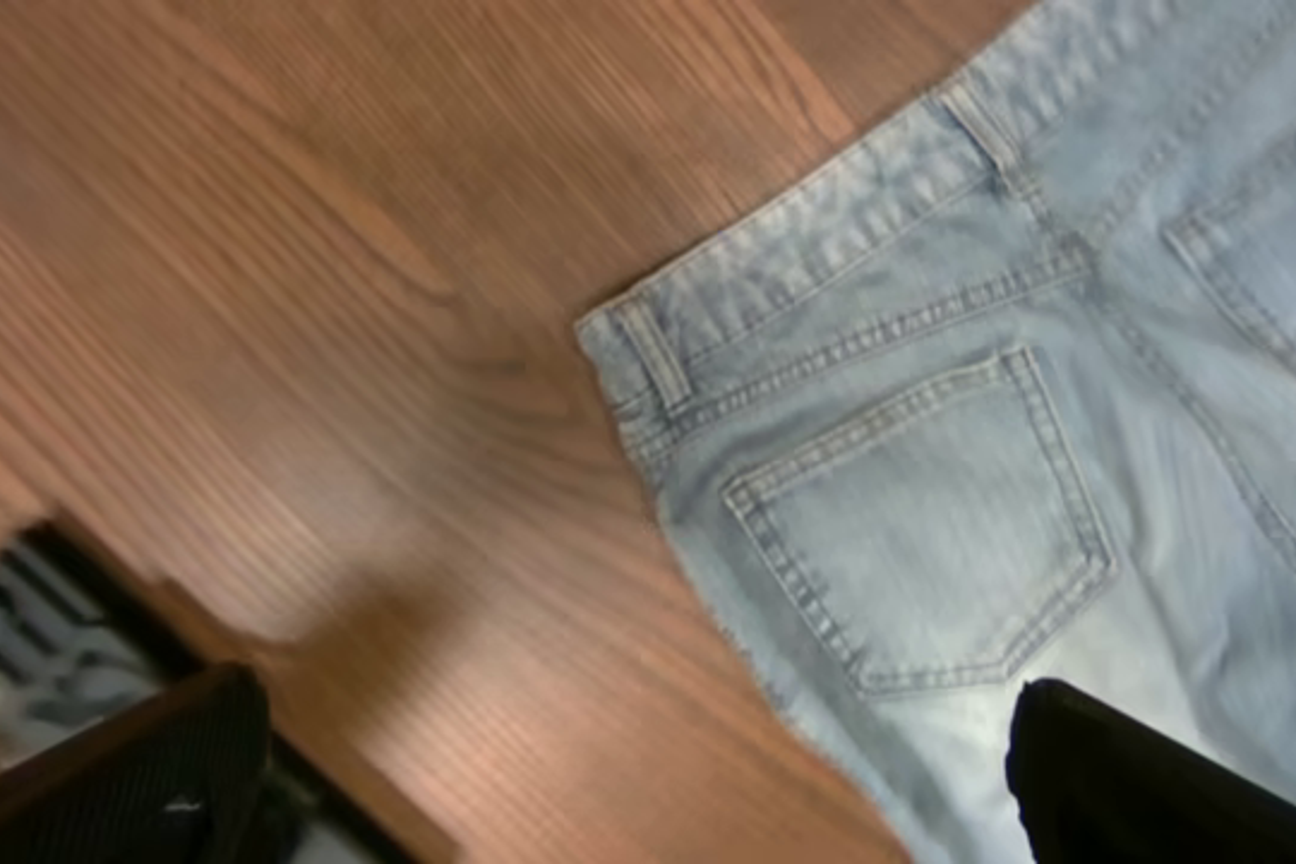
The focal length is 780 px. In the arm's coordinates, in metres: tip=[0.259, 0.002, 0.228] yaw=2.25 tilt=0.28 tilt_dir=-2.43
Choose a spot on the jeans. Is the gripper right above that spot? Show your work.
Jeans: at (1006, 392)
Going straight down, the gripper lands at: (648, 416)
Error right in the picture ≈ 0.148 m
Error up in the picture ≈ 0.012 m
Picture right, in the arm's axes = (cos(yaw), sin(yaw)) = (cos(2.25), sin(2.25)) = (-0.628, 0.778)
Picture up, in the arm's axes = (-sin(yaw), cos(yaw)) = (-0.778, -0.628)
Move = error right * picture right + error up * picture up = 0.148 * (-0.628, 0.778) + 0.012 * (-0.778, -0.628) = (-0.102, 0.108) m
Goal = tip + move = (0.259, 0.002) + (-0.102, 0.108) = (0.157, 0.110) m
Length of the move = sqrt((-0.102)^2 + 0.108^2) = 0.149 m
Lined up (within 0.02 m)? 0.149 >= 0.02, so no
